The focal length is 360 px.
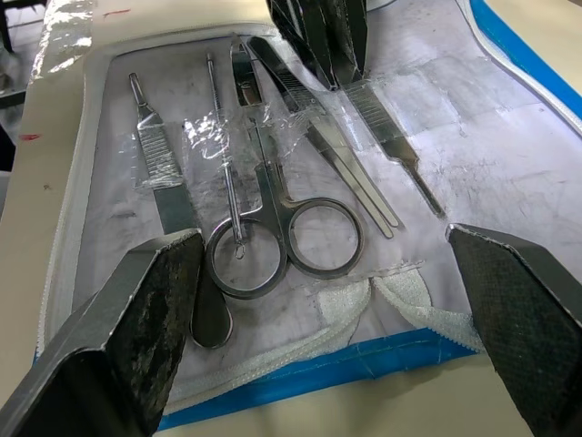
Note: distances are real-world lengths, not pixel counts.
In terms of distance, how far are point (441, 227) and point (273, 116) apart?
74mm

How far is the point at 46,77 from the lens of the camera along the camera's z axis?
0.567ft

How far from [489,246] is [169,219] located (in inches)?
3.55

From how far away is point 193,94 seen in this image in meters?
0.151

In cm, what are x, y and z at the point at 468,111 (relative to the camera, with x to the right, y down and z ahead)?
(6.6, -3.9, 13.1)

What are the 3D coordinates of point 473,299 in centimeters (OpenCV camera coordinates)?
(4.4, 2.0, 8.6)

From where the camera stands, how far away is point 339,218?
0.363ft

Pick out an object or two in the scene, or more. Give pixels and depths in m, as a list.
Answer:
- thin probe [227, 174]: 0.120 m

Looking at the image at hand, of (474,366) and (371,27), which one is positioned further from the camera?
(371,27)

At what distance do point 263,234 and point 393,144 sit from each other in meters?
0.057

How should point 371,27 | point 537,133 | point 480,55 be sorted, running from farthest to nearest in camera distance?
1. point 371,27
2. point 480,55
3. point 537,133

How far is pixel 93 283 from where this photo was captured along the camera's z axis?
0.342 feet

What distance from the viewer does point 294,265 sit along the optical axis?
103mm

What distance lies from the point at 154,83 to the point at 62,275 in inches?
3.65

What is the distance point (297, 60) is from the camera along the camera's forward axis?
0.164 m

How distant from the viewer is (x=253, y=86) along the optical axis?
15.1 centimetres

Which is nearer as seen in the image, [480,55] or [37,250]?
[37,250]

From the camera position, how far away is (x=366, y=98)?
14.3cm
